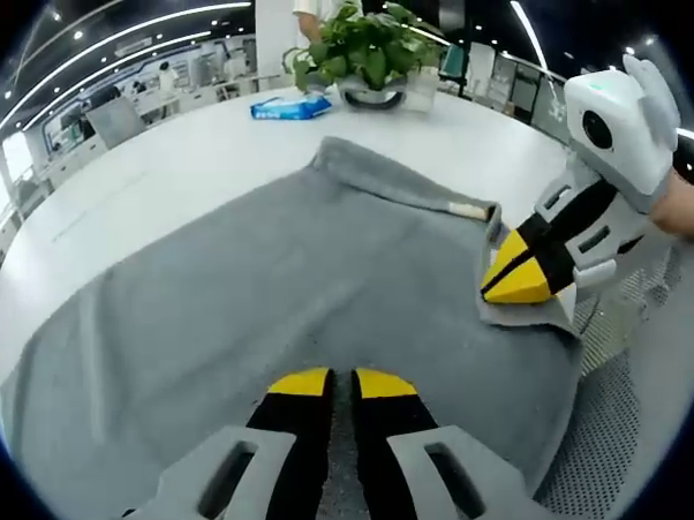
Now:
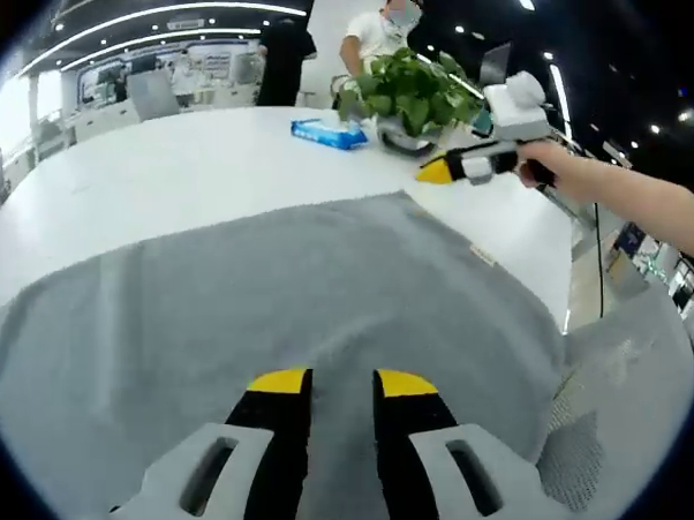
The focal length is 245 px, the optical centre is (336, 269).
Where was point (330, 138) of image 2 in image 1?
[291, 112]
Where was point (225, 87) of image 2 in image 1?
[187, 93]
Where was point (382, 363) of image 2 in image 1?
[364, 335]
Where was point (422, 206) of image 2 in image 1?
[397, 156]
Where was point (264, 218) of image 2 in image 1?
[226, 207]
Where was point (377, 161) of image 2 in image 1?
[344, 123]
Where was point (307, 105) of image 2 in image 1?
[269, 88]
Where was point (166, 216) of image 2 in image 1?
[136, 232]
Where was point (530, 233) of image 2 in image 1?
[522, 165]
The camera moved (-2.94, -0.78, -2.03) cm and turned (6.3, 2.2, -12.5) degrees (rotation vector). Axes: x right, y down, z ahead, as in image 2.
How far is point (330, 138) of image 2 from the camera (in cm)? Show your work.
In image 1: (291, 112)
Lens distortion: too large to triangulate
Depth by eye ~ 47.9 cm
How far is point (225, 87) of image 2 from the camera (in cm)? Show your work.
In image 1: (187, 93)
Lens distortion: too large to triangulate
Depth by eye ~ 172.7 cm
